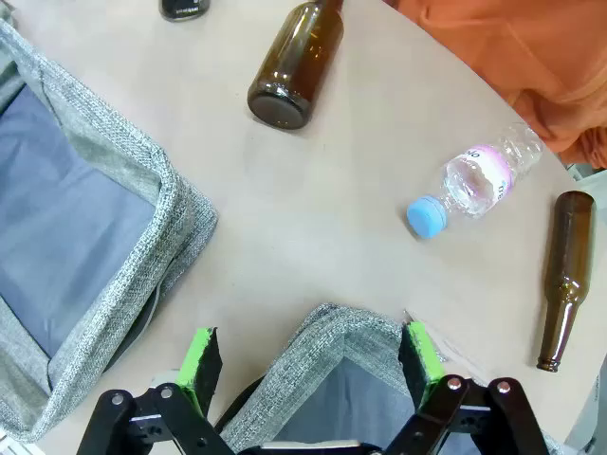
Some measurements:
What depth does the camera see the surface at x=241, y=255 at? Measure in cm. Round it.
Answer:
The estimated depth of the surface at x=241, y=255 from the camera is 26 centimetres.
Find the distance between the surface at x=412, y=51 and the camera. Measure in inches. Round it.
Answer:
The depth of the surface at x=412, y=51 is 13 inches.
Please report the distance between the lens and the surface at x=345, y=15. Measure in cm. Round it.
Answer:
The surface at x=345, y=15 appears at a camera distance of 31 centimetres.
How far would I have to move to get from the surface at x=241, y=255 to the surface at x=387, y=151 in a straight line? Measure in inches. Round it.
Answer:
Taking depth into account, the surface at x=241, y=255 and the surface at x=387, y=151 are 6 inches apart.
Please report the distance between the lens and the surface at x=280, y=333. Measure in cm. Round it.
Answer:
The z-distance from the camera to the surface at x=280, y=333 is 26 centimetres.
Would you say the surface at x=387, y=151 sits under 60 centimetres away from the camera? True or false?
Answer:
true
